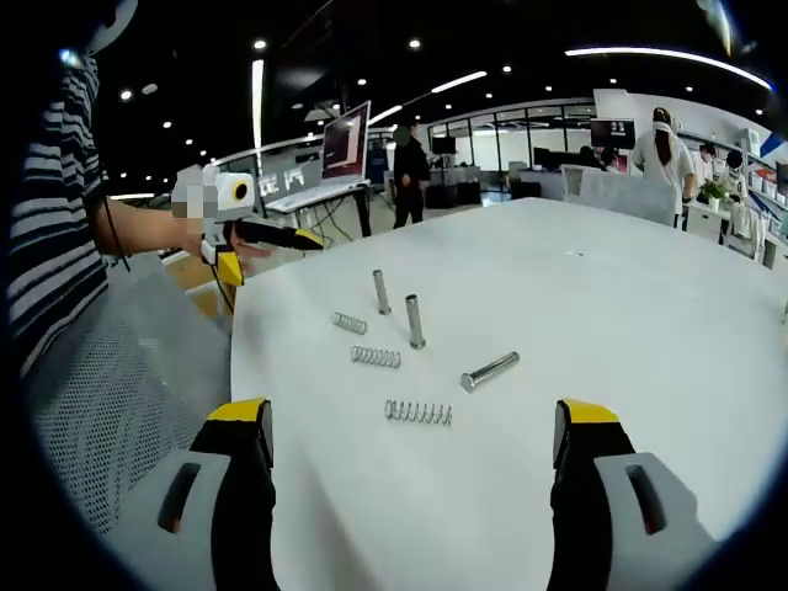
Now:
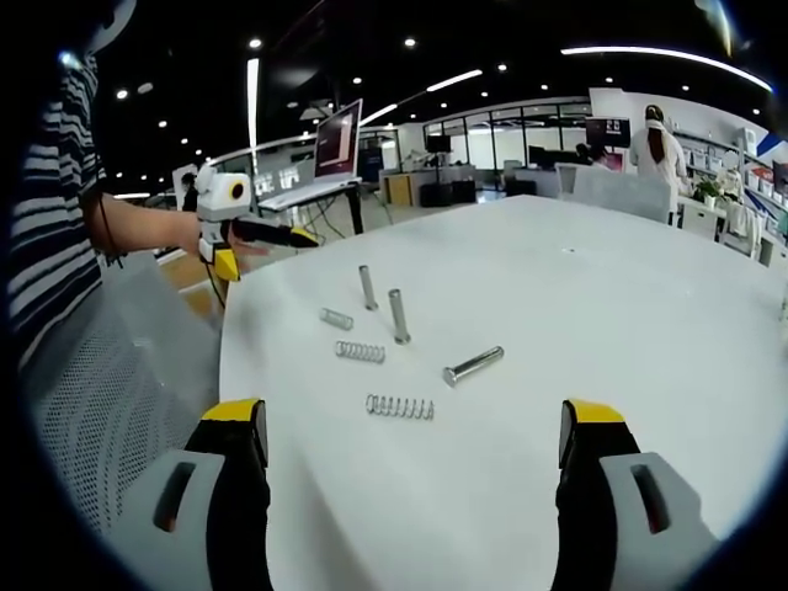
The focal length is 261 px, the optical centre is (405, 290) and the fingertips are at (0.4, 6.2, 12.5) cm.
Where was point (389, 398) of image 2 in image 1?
[408, 403]
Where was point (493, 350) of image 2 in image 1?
[508, 355]
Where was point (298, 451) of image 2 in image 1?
[304, 452]
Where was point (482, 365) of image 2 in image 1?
[499, 371]
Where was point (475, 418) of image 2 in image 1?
[493, 422]
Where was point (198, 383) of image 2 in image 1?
[208, 386]
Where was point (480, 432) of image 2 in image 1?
[498, 437]
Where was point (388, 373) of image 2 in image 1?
[404, 378]
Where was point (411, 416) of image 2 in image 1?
[430, 421]
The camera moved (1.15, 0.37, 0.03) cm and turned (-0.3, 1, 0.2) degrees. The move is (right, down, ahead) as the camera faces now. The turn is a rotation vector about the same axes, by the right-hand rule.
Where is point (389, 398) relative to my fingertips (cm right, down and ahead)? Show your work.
Match in image 1: (408, 403)
Lens distortion: small
With the camera's turn undone = (408, 403) rotated by (0.3, -1, -0.2) degrees = (404, 401)
Shift in x = 404 - 389 = 15 px
Pixels from centre = 404 - 405 = -1 px
Depth = (focal length · move right - pixels from centre · move ahead) / shift = (261 · 1.15 - (-1) · 0.03) / 15 = (300.15 - (-0.03)) / 15 = 300.18 / 15 = 20.0 cm
Right of the camera ≈ -1.3 cm
Down from the camera ≈ 8.8 cm
Offset = (right, down, depth) - fingertips = (-1.3, 8.8, 20.0) - (0.4, 6.2, 12.5) = (-1.7, 2.6, 7.5) cm
Between the fingers? no
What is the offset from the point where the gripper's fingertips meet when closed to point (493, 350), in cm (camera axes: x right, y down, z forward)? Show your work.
Match in image 1: (508, 355)
Lens distortion: too large to triangulate
Depth by eye ≈ 22.4 cm
Right of the camera ≈ 8.0 cm
Down from the camera ≈ 5.4 cm
Offset = (right, down, depth) - fingertips = (8.0, 5.4, 22.4) - (0.4, 6.2, 12.5) = (7.6, -0.8, 9.9) cm
Between the fingers? no
